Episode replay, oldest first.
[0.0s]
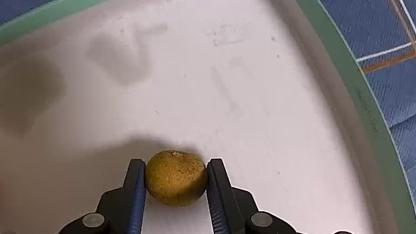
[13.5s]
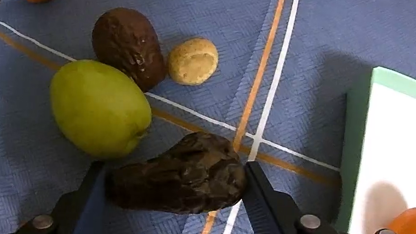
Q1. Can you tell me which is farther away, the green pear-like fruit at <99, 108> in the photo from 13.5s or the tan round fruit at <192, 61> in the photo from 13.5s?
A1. tan round fruit

